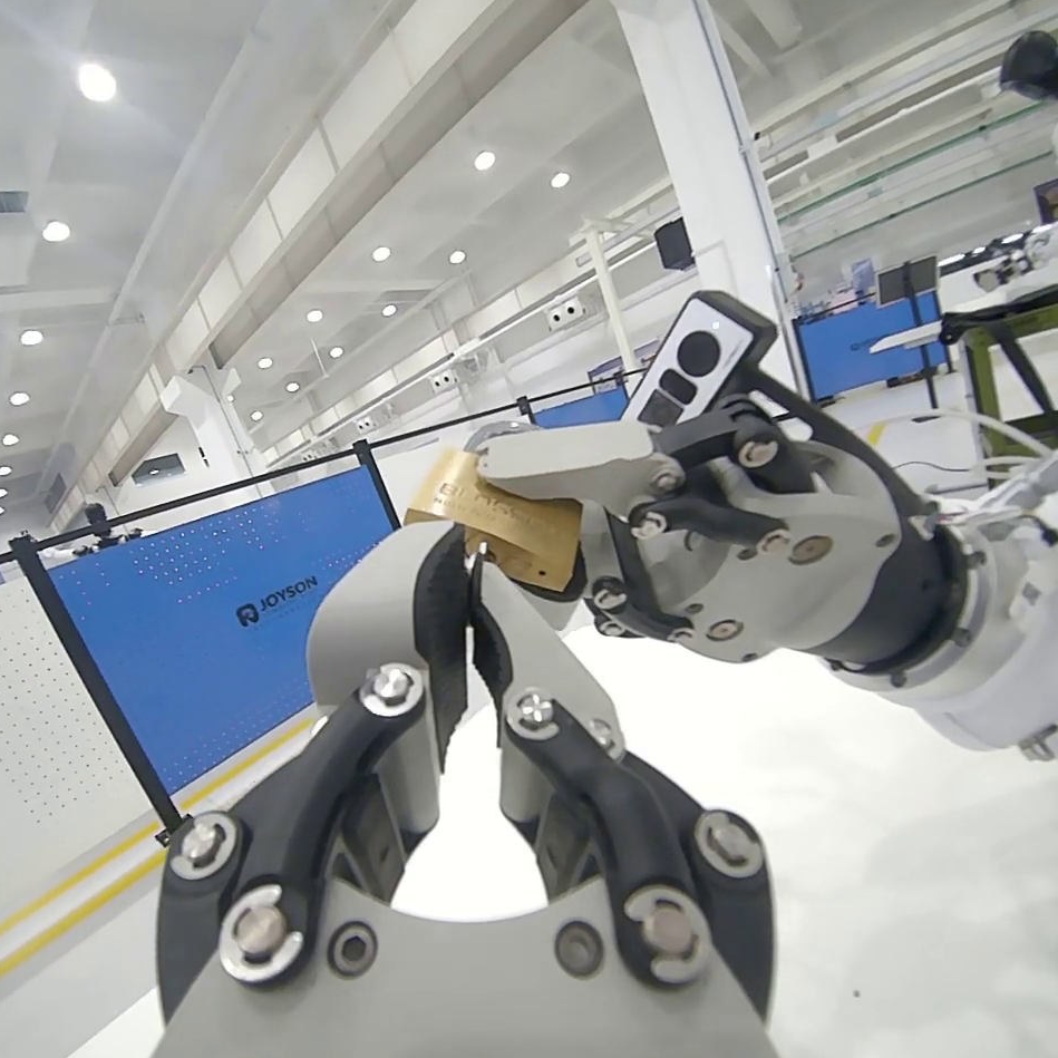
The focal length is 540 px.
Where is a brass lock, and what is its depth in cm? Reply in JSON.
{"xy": [503, 523], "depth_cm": 14.1}
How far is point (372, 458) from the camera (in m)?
2.699
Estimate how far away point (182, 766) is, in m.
1.936
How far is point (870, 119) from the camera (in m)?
4.172
